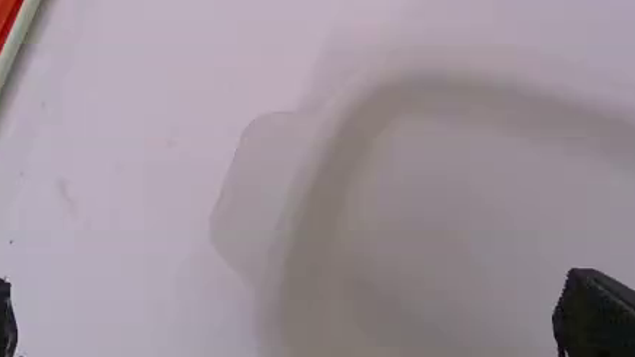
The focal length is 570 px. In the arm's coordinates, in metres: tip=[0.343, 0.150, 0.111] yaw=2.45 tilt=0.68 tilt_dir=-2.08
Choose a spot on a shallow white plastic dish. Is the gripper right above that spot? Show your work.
Shallow white plastic dish: at (405, 222)
Where the gripper would land: (341, 254)
Error right in the image ≈ 0.026 m
Error up in the image ≈ 0.014 m
Image right, in the arm's axes = (cos(yaw), sin(yaw)) = (cos(2.45), sin(2.45)) = (-0.770, 0.638)
Image up, in the arm's axes = (-sin(yaw), cos(yaw)) = (-0.638, -0.770)
Move = error right × image right + error up × image up = 0.026 × (-0.770, 0.638) + 0.014 × (-0.638, -0.770) = (-0.029, 0.006) m
Target = tip + move = (0.343, 0.150) + (-0.029, 0.006) = (0.314, 0.156) m
Distance to move = √((-0.029)² + 0.006²) = 0.030 m
Lined up (within 0.02 m)? 0.030 ≥ 0.02, so no
